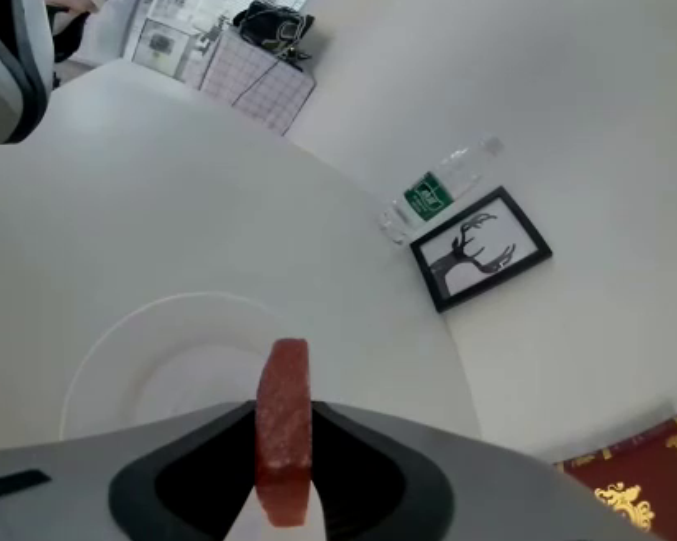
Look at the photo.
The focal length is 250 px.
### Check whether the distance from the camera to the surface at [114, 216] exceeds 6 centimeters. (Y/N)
Y.

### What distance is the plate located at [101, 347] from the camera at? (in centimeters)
Roughly 7.2 centimeters.

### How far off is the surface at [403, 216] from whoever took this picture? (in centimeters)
Roughly 41.1 centimeters.

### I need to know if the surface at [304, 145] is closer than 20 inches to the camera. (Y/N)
N.

